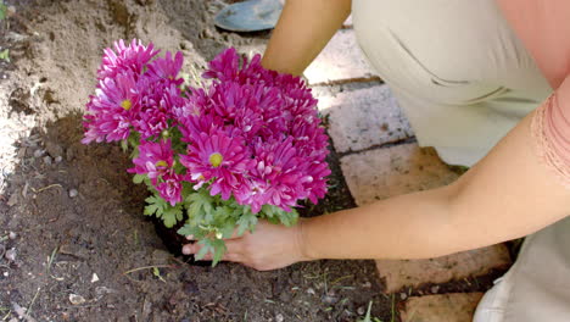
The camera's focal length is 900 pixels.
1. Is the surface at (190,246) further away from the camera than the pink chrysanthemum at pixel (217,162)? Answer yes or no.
yes
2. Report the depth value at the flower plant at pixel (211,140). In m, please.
1.090 m
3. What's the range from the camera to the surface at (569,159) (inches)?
38.7 in
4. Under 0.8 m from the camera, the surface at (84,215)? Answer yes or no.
no
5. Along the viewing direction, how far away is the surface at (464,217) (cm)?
112.8 cm
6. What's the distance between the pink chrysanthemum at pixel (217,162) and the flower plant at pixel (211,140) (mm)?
28 mm
